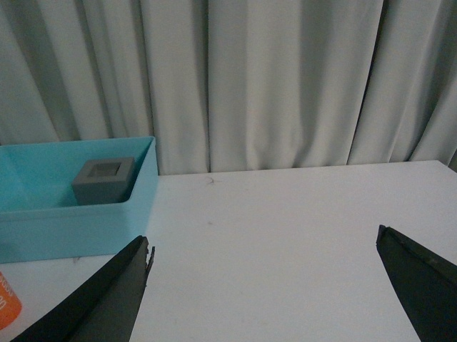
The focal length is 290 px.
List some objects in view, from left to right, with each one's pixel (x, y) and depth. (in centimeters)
dark gray block: [101, 181]; 47.7 cm
gray curtain: [219, 85]; 54.0 cm

